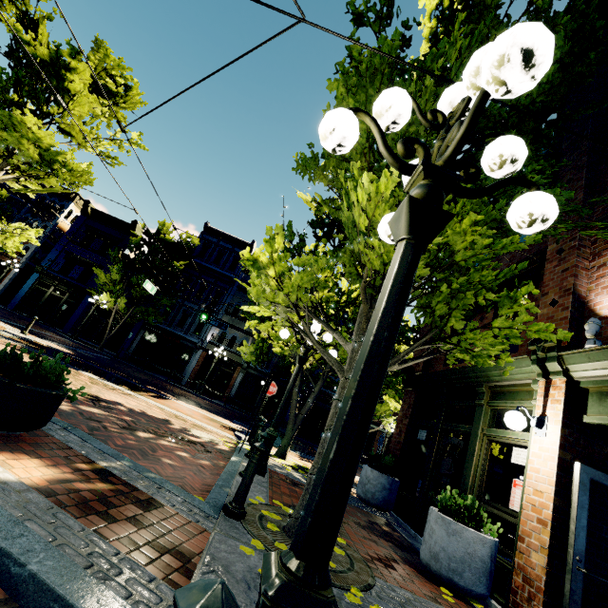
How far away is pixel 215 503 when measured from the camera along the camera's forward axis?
3.87 metres

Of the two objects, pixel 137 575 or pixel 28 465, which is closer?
pixel 137 575

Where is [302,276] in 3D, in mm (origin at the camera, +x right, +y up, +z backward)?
(-22, 409, -4594)

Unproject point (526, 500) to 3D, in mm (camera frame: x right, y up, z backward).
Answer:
(3378, -2974, -4609)

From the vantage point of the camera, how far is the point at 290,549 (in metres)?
1.17

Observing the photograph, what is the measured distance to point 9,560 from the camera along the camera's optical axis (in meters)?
1.82

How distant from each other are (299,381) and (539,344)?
6.70 metres

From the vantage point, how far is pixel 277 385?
26203 millimetres

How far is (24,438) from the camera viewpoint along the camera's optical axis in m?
3.46

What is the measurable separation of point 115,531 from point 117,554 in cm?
36

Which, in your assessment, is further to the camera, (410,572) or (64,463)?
(410,572)

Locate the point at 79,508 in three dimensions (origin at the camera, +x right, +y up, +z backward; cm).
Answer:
(-194, -177, -262)

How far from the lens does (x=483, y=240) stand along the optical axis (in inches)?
122

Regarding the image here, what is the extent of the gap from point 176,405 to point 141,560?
431 inches

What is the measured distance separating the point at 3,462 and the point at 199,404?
1454cm

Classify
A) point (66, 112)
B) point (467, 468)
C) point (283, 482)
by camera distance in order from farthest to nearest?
point (66, 112) > point (283, 482) > point (467, 468)

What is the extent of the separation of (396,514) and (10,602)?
8.43m

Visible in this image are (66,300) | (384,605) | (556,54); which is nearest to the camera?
(384,605)

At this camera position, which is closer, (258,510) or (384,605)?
(384,605)

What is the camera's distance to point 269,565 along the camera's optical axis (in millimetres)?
1150

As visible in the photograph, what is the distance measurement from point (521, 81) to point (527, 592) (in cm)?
594

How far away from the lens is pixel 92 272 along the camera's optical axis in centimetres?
2745

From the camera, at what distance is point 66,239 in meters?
27.7
